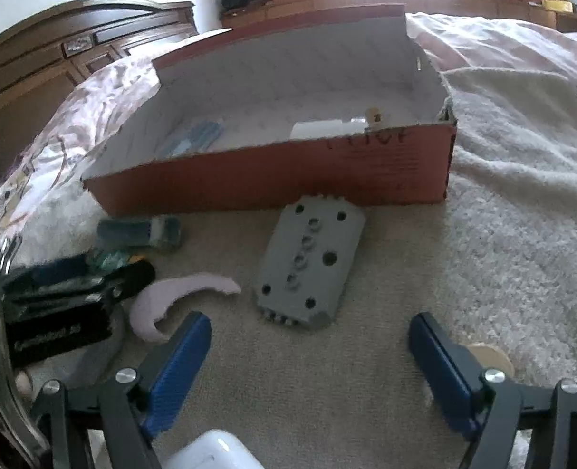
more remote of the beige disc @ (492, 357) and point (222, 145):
point (222, 145)
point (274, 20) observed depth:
0.220m
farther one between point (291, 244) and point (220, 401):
point (291, 244)
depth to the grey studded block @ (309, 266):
0.136m
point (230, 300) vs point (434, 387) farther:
point (230, 300)
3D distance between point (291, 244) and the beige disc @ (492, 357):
0.108m
